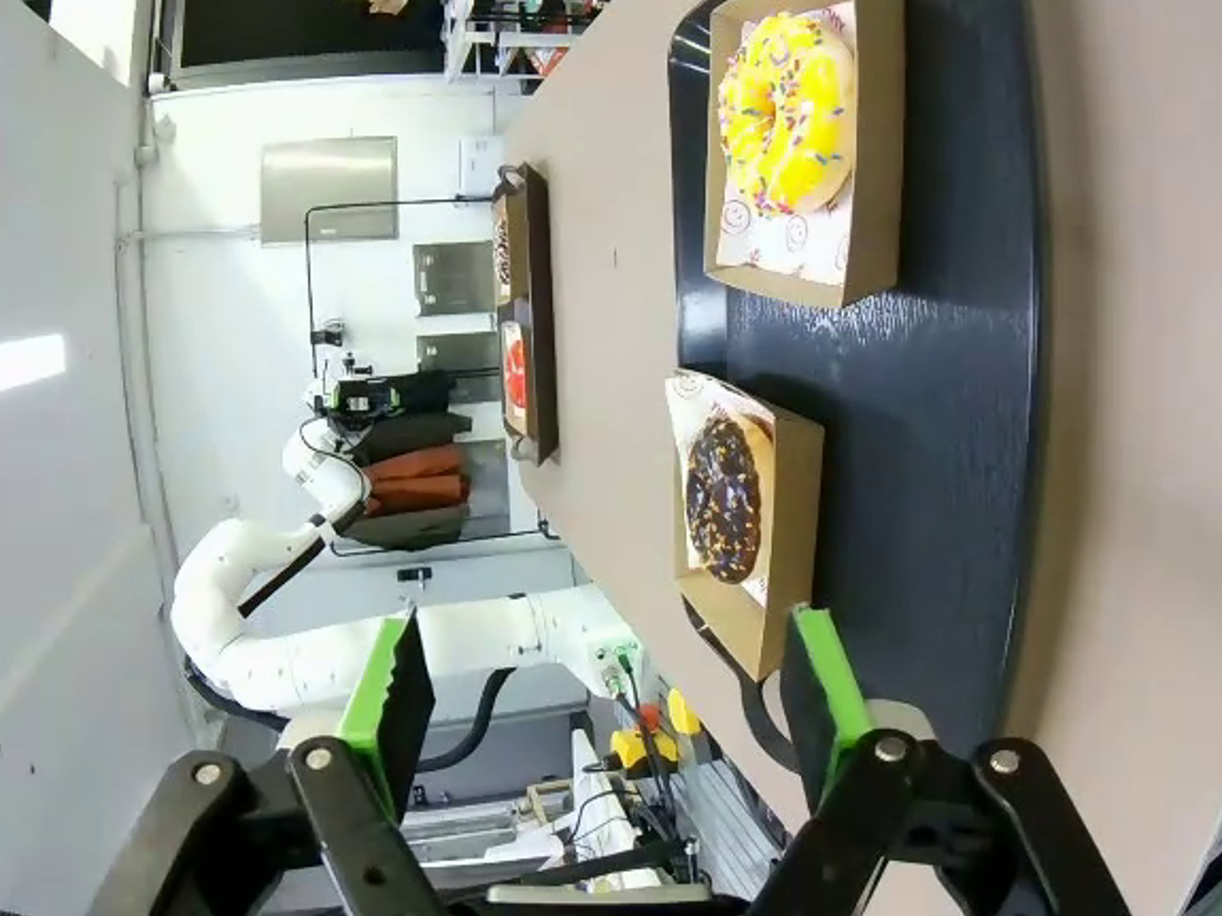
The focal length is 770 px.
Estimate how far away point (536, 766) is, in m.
4.83
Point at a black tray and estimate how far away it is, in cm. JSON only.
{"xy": [917, 377], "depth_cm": 29.3}
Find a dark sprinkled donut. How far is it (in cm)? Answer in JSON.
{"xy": [723, 483], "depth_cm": 41.0}
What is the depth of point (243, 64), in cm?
360.1
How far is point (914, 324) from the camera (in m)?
0.29
